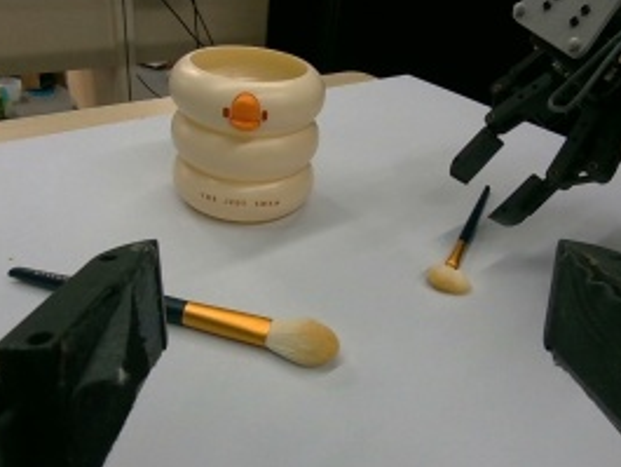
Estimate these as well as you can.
Distance between the fan brush at 458,252 and the point at 516,134 please Just about 11.4 in.
what depth is the point at 62,334 at 2.6 in, roughly.
The cup at 247,132 vs the point at 537,259, which is nearer the lens? The cup at 247,132 is nearer the lens.
Compute the depth difference, the point at 251,268 minus the larger brush at 219,325. Around 2.2 in deeper.
Guess how far the point at 505,313 is from the lens. Looks like 12.3 in.
